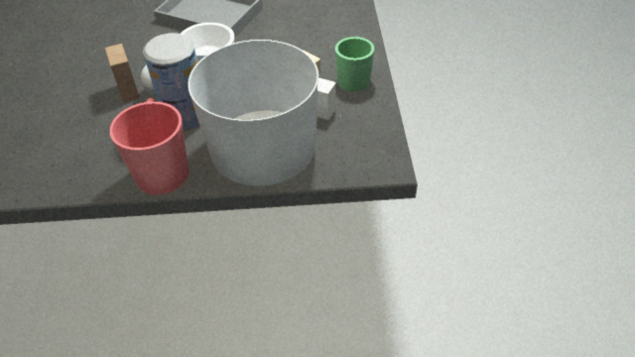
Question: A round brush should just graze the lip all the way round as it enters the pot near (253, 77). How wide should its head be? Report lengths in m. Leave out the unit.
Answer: 0.155

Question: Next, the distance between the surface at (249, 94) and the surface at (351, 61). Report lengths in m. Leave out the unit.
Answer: 0.152

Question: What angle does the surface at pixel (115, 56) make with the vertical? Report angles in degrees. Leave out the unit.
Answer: 90

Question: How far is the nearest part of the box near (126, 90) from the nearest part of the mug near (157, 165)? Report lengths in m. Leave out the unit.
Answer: 0.092

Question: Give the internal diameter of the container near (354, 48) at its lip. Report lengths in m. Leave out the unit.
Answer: 0.049

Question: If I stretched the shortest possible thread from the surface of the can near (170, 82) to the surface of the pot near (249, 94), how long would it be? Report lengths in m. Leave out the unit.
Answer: 0.021

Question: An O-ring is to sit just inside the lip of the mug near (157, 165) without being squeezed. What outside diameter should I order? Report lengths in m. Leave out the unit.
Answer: 0.079

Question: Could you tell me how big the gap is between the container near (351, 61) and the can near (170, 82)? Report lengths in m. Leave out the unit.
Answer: 0.195

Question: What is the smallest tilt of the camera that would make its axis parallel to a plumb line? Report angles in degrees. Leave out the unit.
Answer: 42

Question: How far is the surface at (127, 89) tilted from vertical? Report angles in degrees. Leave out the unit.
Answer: 0

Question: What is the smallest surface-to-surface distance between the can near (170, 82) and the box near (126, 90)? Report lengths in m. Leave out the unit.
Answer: 0.055

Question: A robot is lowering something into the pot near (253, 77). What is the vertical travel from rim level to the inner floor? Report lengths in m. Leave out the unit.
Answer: 0.115

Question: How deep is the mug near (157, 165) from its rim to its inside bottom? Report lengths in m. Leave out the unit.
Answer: 0.085

